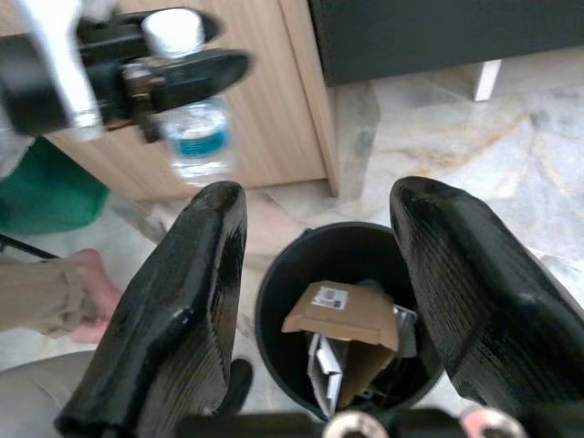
measured depth of the surface at (267,202) (cm) = 100.2
dist the surface at (310,97) to the surface at (454,297) (cm) = 61.2
plastic bottle pixel = (197,128)
